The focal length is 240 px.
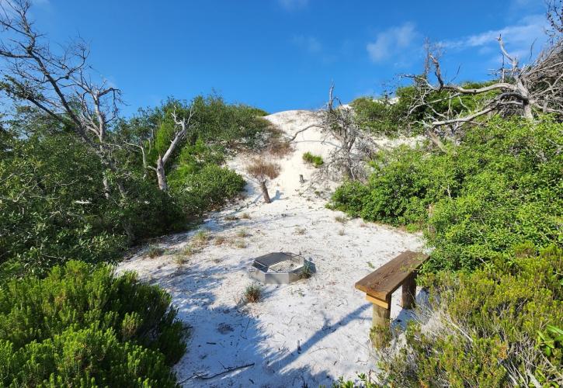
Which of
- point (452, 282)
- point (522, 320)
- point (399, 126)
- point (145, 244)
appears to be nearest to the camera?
point (522, 320)

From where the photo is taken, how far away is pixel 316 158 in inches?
496

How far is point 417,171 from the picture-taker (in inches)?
269

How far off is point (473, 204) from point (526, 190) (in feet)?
3.01

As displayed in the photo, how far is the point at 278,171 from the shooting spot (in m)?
12.5

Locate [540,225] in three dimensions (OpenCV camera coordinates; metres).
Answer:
(2.92, 0.35, 2.71)

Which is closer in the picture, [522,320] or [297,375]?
[522,320]

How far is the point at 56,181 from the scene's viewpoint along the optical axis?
4.97 meters

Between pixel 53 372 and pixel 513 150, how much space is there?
6811 mm

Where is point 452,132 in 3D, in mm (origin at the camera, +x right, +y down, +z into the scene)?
(5983, -2162, 8414)

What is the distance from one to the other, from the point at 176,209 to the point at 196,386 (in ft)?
19.5

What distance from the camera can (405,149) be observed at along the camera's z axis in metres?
7.62

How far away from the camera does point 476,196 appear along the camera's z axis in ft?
11.1

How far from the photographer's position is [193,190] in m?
9.62

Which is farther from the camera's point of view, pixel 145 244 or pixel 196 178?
pixel 196 178

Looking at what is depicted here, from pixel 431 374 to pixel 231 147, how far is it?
13.7 m

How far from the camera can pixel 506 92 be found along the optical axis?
19.8 feet

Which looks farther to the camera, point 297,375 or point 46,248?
point 46,248

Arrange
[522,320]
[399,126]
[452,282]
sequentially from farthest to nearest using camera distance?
[399,126]
[452,282]
[522,320]

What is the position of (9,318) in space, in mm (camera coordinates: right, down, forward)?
(-2119, 972, 1873)

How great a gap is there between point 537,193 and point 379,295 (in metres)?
2.61

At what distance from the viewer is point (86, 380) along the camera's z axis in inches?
58.6

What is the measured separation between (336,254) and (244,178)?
291 inches
